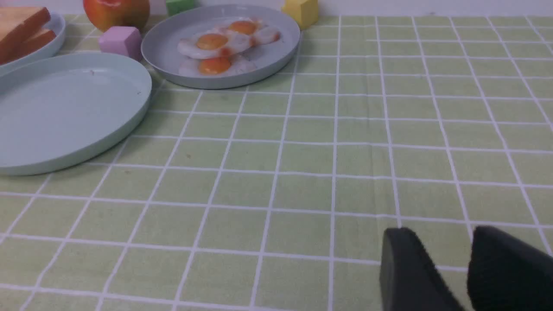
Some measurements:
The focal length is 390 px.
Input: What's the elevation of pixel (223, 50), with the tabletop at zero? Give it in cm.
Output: Its height is 2.0 cm.
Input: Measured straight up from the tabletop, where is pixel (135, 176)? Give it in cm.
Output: Its height is 0.0 cm.
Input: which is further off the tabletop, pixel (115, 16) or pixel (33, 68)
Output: It's pixel (115, 16).
